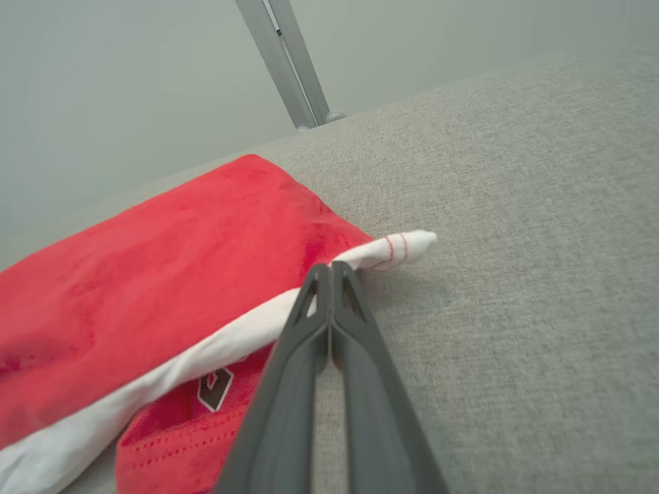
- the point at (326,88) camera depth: 23in
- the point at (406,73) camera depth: 22in
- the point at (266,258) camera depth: 5in
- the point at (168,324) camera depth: 5in
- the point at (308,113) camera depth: 24in
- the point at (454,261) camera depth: 6in
